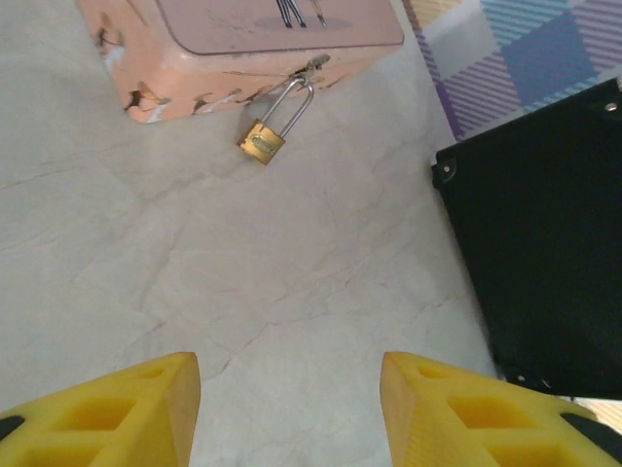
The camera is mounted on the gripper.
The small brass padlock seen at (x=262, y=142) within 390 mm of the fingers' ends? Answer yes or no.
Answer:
Yes.
